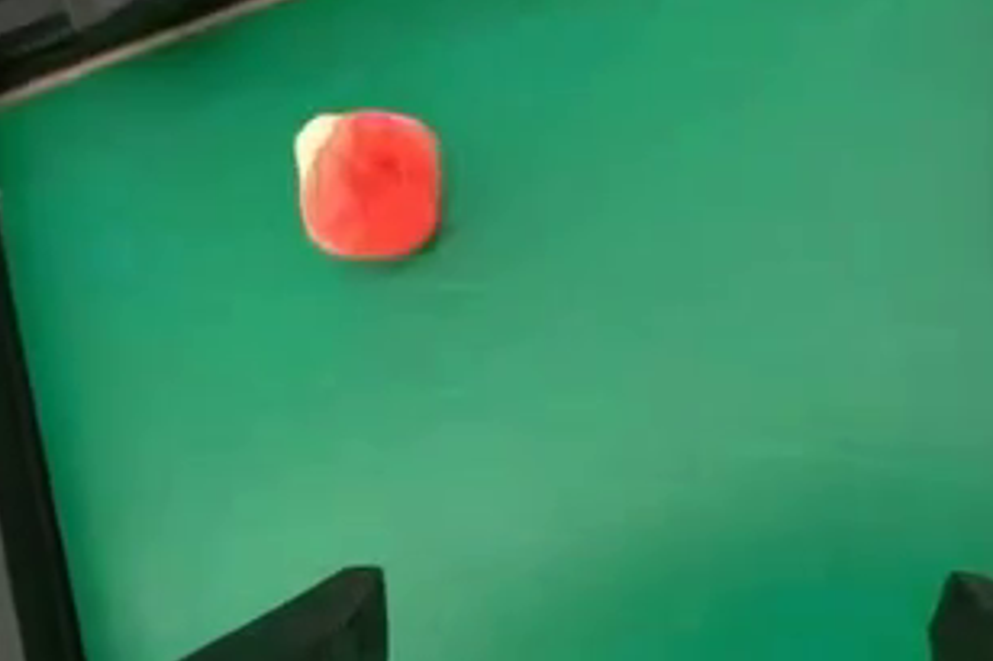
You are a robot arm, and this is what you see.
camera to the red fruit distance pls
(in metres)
0.196
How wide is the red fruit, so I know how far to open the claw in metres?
0.026
